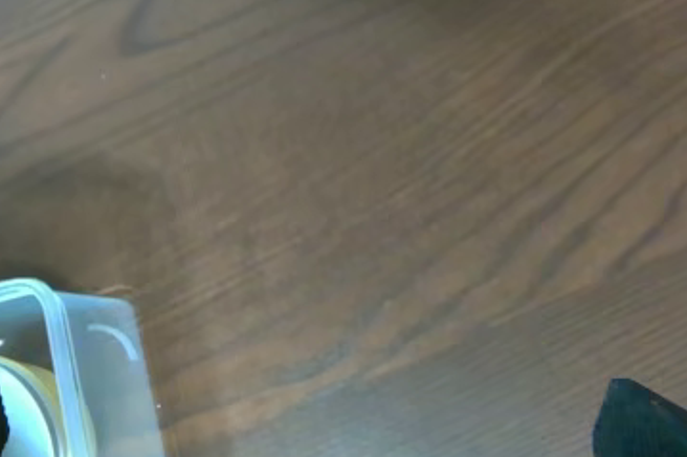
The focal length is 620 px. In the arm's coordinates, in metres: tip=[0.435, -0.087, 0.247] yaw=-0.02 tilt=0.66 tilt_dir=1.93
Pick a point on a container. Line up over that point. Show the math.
Container: pixel (69, 333)
Where the gripper would land: (421, 344)
Error right in the image ≈ -0.154 m
Error up in the image ≈ 0.005 m
Image right, in the arm's axes = (cos(yaw), sin(yaw)) = (cos(-0.02), sin(-0.02)) = (1.000, -0.020)
Image up, in the arm's axes = (-sin(yaw), cos(yaw)) = (0.020, 1.000)
Move = error right × image right + error up × image up = -0.154 × (1.000, -0.020) + 0.005 × (0.020, 1.000) = (-0.154, 0.008) m
Target = tip + move = (0.435, -0.087) + (-0.154, 0.008) = (0.281, -0.079) m
Length of the move = √((-0.154)² + 0.008²) = 0.154 m
Already lined up (within 0.02 m)? 0.154 ≥ 0.02, so no
